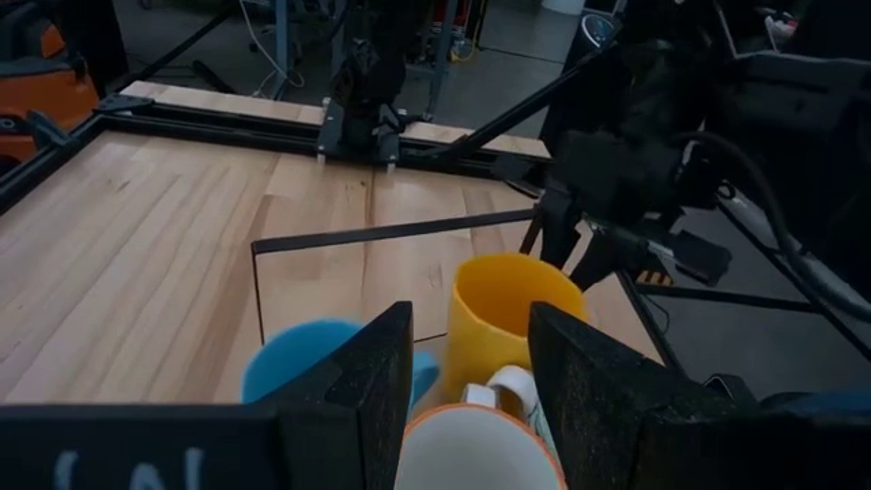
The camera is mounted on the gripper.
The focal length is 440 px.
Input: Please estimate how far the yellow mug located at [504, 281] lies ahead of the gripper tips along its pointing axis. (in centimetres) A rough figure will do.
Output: 22 centimeters.
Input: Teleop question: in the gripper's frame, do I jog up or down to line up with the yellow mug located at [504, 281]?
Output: Down.
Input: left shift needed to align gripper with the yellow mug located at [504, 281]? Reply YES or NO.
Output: NO.
